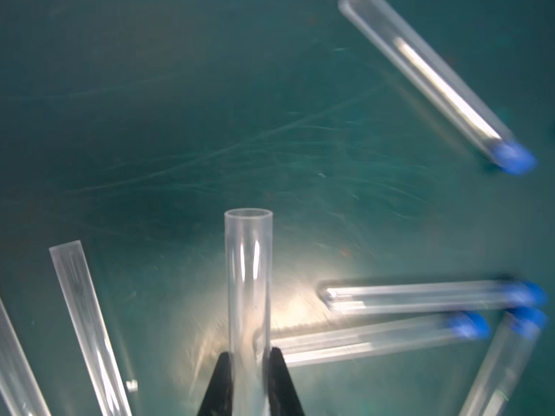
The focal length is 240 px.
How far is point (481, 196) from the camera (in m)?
0.175
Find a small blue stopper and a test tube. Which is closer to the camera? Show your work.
Small blue stopper: at (512, 157), depth ~ 17.3 cm
Test tube: at (365, 8), depth ~ 15.1 cm
Compare the depths: 15.1 < 17.3
Answer: test tube
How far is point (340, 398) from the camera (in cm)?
18.3
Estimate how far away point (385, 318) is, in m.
0.177
